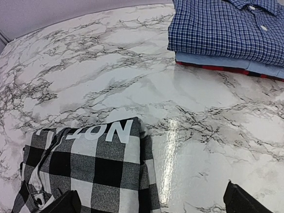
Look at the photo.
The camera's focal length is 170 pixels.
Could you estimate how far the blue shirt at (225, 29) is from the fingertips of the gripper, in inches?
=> 9.5 inches
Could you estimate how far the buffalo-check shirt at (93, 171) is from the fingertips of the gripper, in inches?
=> 5.3 inches
